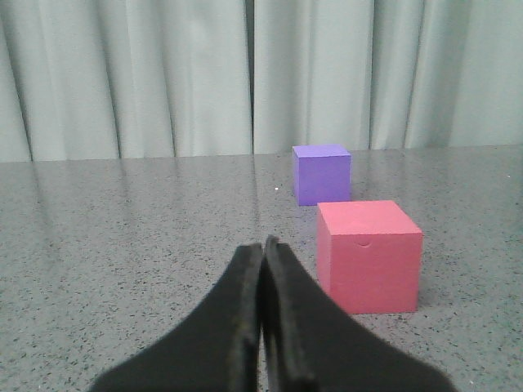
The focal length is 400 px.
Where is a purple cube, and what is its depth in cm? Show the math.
Location: (322, 167)
Opposite edges: (294, 175), (349, 173)
Span in pixels = sqrt((349 - 294)^2 + (175 - 173)^2) = 55 px
Actual span ≈ 6.3 cm
Depth = focal length * actual span / span in pixels = 400 * 6.3 / 55 = 45.8 cm
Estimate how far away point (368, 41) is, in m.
0.671
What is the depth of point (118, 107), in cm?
70.4
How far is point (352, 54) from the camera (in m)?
0.677
